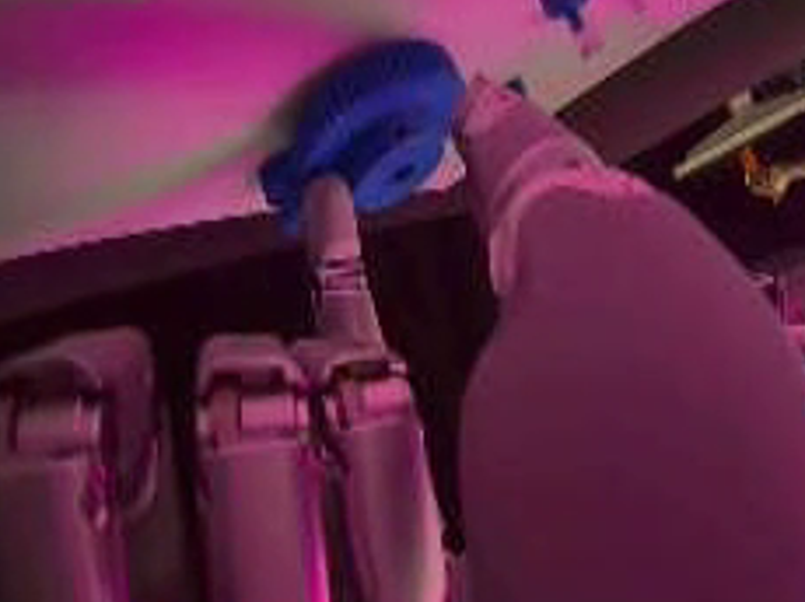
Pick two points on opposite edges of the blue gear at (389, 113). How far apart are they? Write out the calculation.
True size: about 7.5 cm
Edges: (284, 219), (447, 56)
Size in pixels = sqrt((447 - 284)^2 + (219 - 56)^2) = 231 px
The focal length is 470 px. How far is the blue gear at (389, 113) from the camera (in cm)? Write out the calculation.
Depth = focal length * true size / size in pixels = 470 * 7.5 / 231 = 15.3 cm
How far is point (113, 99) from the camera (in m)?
0.090
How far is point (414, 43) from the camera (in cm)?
13.3
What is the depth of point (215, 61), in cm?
10.0
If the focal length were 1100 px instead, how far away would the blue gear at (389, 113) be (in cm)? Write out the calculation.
Depth = focal length * true size / size in pixels = 1100 * 7.5 / 231 = 35.7 cm
